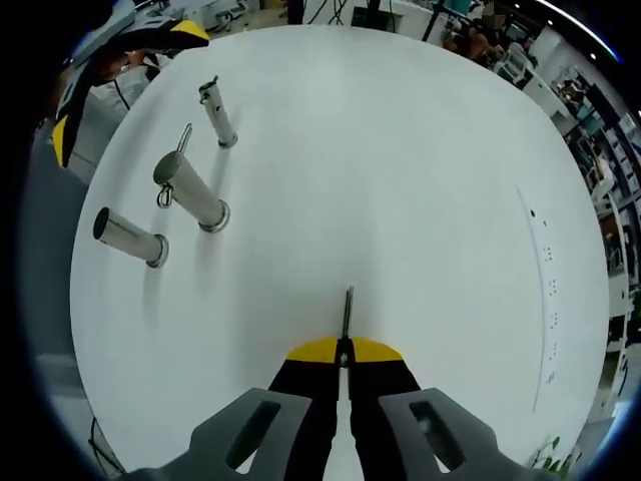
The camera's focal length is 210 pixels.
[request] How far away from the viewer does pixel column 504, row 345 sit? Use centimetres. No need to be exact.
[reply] Around 13 cm.
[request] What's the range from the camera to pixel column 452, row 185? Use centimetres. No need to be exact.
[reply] The camera is 16 cm from pixel column 452, row 185.
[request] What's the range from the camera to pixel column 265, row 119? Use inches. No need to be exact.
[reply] That's 6 in.
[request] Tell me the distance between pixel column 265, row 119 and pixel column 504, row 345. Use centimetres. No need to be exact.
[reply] About 30 cm apart.
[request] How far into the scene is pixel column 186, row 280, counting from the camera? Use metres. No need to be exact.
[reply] Around 0.12 m.
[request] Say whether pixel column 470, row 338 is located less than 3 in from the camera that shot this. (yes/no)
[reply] No.
